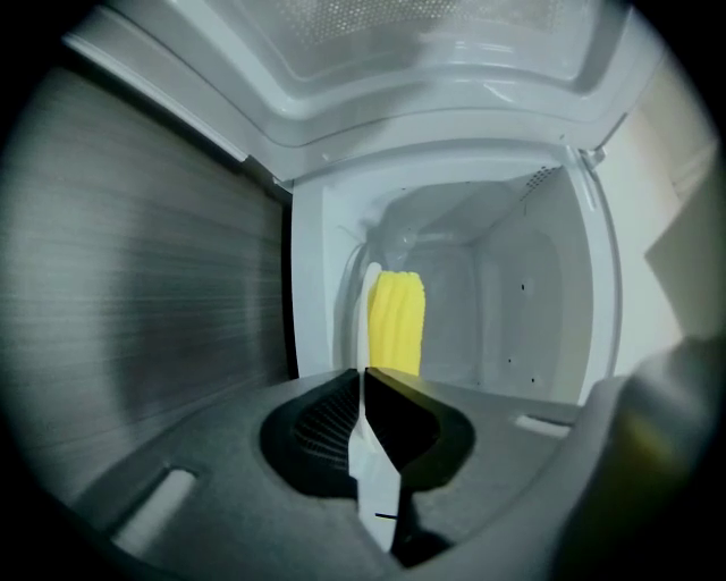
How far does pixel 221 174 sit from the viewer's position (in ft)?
0.226

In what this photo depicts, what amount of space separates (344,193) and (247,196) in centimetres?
6.6

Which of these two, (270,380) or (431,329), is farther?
(431,329)

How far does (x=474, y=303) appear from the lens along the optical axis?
11.39 inches

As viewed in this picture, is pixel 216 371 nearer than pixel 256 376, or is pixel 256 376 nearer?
pixel 216 371

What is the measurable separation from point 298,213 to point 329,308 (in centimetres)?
6.8

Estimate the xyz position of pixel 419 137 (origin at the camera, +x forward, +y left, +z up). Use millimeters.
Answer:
(75, -31, 86)

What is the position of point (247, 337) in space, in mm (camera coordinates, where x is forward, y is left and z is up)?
(86, 67, -28)

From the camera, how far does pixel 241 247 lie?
86 millimetres

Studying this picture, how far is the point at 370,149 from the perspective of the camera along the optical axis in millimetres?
84

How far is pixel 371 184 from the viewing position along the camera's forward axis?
0.367ft

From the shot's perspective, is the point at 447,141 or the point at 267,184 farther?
the point at 267,184

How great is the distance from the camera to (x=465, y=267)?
29.4 cm

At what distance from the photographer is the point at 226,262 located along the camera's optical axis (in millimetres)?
77

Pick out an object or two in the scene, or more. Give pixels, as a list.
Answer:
- yellow corn (397, 321)

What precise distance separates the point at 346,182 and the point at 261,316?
10.5cm

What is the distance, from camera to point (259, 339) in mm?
93

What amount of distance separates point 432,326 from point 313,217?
11.21 inches
